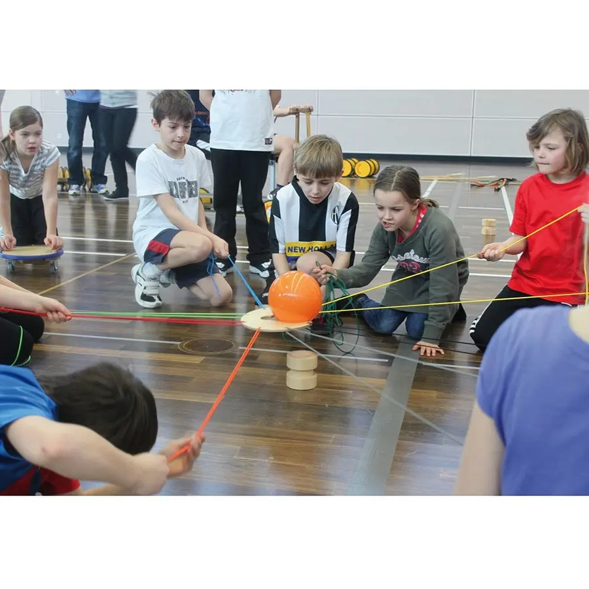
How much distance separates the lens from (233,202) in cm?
431

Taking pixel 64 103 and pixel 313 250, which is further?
pixel 64 103

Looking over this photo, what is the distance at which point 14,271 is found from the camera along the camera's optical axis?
13.9ft

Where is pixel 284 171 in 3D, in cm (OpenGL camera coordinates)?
(-9, 106, -596)

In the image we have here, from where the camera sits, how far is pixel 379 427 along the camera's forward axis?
233 cm

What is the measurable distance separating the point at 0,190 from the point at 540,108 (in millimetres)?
8715

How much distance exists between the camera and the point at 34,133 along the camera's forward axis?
416cm

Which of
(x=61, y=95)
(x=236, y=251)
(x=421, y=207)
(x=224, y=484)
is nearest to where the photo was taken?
(x=224, y=484)

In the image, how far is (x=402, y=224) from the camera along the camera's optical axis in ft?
10.1

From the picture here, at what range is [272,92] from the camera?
4.45 m

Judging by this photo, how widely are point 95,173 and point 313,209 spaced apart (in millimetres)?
4924

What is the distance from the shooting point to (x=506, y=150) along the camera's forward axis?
10.7 meters

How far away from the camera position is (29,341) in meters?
2.80

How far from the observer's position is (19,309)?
2432 millimetres

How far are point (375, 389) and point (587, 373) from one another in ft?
5.96

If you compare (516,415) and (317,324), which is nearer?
(516,415)

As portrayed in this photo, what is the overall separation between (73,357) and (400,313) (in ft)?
4.87

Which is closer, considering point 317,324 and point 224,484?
point 224,484

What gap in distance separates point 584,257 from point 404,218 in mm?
763

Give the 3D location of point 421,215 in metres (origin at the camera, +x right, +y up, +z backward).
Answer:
(0.57, 0.36, -3.11)

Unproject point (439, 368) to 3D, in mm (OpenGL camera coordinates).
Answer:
(592, -303, -2818)

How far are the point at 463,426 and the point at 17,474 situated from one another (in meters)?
1.44

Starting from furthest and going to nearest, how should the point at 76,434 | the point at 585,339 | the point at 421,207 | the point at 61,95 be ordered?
1. the point at 61,95
2. the point at 421,207
3. the point at 76,434
4. the point at 585,339
